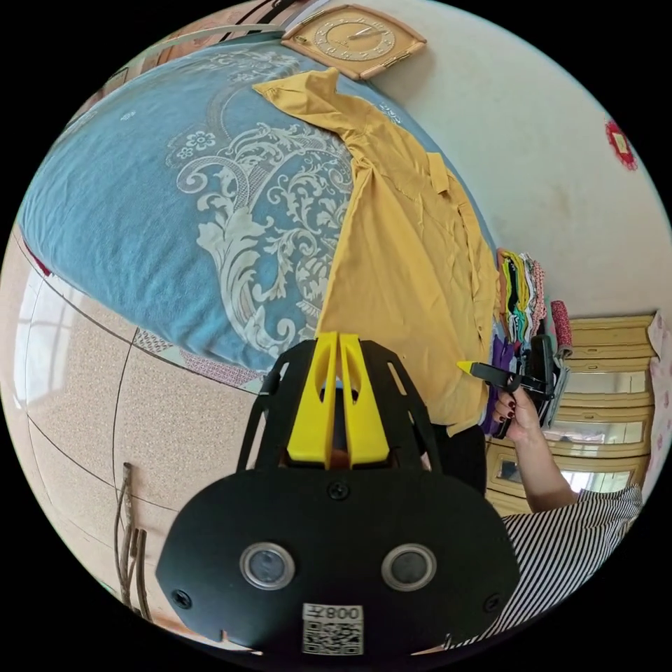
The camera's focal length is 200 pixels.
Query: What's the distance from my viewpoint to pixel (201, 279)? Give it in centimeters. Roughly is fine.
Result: 18 centimeters from the camera.
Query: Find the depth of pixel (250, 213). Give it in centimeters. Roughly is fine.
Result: Somewhere near 21 centimeters.
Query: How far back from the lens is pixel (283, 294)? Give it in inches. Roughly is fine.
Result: The camera is 9 inches from pixel (283, 294).
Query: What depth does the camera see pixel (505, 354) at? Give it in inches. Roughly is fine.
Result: Approximately 36 inches.
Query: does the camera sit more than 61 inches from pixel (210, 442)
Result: No.
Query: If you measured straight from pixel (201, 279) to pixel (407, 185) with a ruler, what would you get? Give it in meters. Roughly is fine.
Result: That's roughly 0.53 meters.
